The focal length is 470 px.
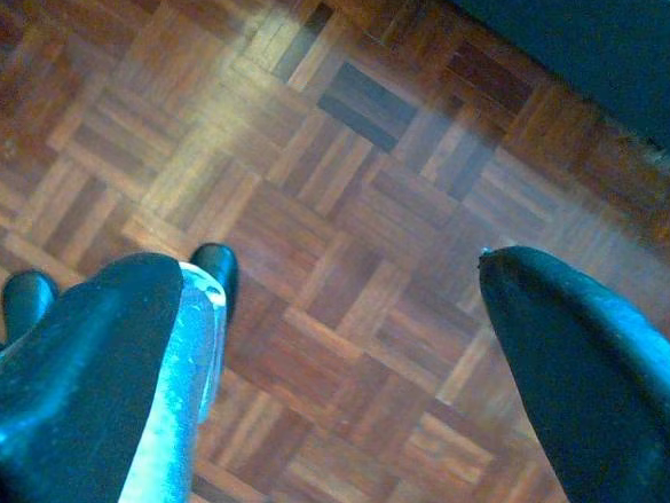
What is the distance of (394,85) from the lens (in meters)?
0.655

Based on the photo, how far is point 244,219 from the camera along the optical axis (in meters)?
0.648

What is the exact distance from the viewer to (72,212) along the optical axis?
626mm

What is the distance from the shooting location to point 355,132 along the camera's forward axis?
654mm

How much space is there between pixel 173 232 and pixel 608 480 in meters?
0.635

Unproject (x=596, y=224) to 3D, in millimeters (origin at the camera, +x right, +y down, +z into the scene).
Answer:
(392, -41, 700)

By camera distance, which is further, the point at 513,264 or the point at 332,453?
the point at 332,453

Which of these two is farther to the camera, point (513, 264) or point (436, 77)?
point (436, 77)

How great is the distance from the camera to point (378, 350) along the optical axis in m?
0.680

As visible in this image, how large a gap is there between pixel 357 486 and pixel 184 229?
45.7cm

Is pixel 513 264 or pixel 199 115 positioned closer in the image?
pixel 513 264

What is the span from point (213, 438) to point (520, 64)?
70.5cm

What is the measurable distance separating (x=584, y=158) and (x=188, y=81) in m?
0.586

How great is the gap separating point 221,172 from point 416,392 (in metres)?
0.426

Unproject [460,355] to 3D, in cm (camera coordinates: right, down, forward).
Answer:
(18.6, 15.4, 69.0)

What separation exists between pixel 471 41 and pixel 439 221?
0.262 metres

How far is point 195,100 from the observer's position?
0.629 m

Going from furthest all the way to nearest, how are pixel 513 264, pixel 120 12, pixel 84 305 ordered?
pixel 120 12 → pixel 513 264 → pixel 84 305

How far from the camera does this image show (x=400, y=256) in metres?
0.672

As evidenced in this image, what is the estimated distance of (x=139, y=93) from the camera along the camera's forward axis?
2.038 ft

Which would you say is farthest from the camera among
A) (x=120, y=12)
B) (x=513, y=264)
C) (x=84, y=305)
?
(x=120, y=12)

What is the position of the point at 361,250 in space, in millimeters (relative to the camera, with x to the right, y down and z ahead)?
(37, -2, 667)

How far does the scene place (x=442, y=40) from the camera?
25.79 inches
